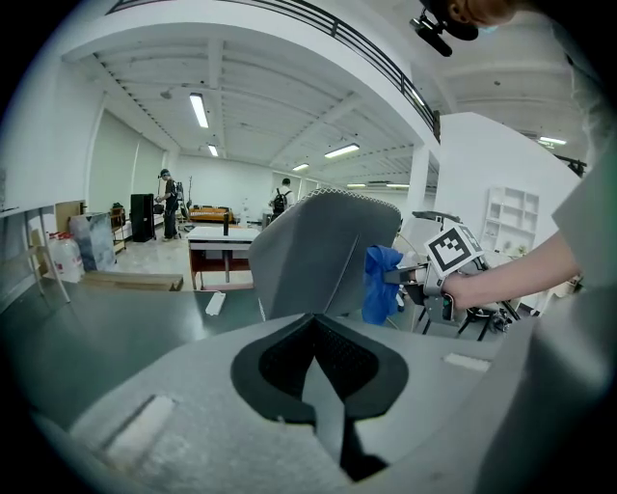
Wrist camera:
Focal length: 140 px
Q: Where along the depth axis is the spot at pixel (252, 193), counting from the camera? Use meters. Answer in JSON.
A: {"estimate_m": 5.02}
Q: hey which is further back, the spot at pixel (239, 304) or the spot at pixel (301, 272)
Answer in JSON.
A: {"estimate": "spot at pixel (239, 304)"}
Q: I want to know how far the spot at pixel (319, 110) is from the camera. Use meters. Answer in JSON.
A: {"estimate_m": 2.11}
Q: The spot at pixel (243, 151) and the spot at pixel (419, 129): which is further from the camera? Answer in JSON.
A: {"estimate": "spot at pixel (243, 151)"}
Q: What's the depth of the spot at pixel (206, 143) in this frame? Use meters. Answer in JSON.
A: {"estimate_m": 3.62}
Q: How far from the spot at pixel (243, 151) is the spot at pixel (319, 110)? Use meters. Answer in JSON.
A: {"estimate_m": 3.54}
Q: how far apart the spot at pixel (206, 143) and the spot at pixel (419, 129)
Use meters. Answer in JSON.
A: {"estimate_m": 5.75}
